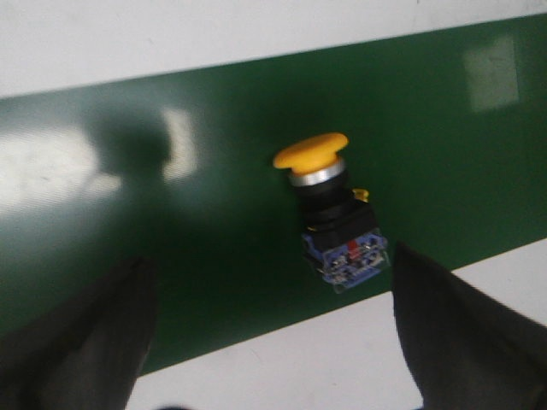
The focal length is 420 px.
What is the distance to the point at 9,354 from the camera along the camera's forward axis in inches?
2.60

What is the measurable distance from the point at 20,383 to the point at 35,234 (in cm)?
15.7

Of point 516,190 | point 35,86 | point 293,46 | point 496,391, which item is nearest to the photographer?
point 496,391

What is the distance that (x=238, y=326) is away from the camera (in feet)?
0.761

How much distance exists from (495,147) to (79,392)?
25.3 cm

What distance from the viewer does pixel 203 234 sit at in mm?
216

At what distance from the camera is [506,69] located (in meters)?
0.253

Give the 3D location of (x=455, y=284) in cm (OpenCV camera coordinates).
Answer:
(3.8, 2.1, 8.8)

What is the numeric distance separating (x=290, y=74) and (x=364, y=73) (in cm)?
4.3

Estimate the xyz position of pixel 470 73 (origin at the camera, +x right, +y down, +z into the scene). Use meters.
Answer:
(0.114, -0.065, 0.246)

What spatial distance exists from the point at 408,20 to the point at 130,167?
17.3 cm

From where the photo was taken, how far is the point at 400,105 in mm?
234

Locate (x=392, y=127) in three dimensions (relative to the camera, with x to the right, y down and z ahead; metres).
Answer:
(0.066, -0.032, 0.234)

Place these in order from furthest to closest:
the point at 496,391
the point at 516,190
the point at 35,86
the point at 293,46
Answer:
1. the point at 516,190
2. the point at 293,46
3. the point at 35,86
4. the point at 496,391

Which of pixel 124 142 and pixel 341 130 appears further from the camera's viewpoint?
pixel 341 130

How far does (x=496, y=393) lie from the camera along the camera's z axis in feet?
0.232

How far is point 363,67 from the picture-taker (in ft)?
0.743

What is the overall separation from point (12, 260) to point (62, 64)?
0.306 ft

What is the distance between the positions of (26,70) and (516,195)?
0.910 ft

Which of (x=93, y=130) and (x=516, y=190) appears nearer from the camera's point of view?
(x=93, y=130)

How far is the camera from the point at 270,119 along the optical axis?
0.702 feet

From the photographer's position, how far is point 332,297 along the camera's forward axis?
0.244 m

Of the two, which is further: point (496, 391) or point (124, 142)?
point (124, 142)
